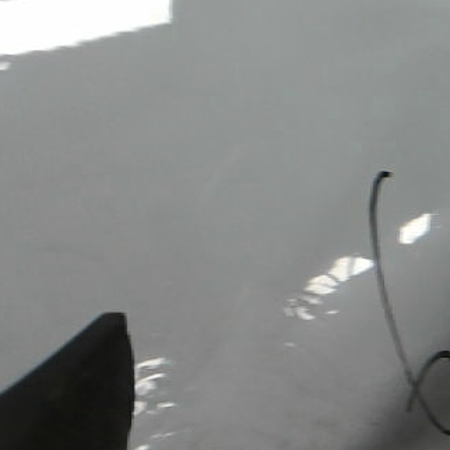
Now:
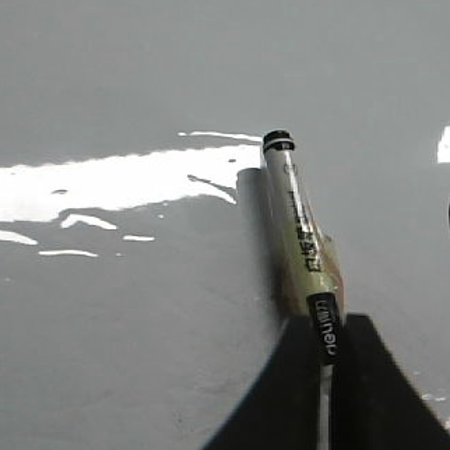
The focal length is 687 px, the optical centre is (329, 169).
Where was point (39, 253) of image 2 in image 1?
out of view
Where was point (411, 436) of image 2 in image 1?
on the gripper
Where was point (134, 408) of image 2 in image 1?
out of view
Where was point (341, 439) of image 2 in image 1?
on the gripper
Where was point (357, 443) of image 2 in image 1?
on the gripper
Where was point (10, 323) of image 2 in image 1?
out of view
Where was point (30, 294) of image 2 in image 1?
out of view
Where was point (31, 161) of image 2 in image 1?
out of view
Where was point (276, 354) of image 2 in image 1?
on the gripper
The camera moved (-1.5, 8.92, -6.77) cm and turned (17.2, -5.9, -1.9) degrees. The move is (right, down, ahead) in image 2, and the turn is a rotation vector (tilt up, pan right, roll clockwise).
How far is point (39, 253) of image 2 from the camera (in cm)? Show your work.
Same point in image 1: out of view, so can't triangulate
Estimated depth ≈ 25.7 cm
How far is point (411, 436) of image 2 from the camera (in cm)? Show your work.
Same point in image 1: it moves with the camera, so can't triangulate
Estimated depth ≈ 7.8 cm
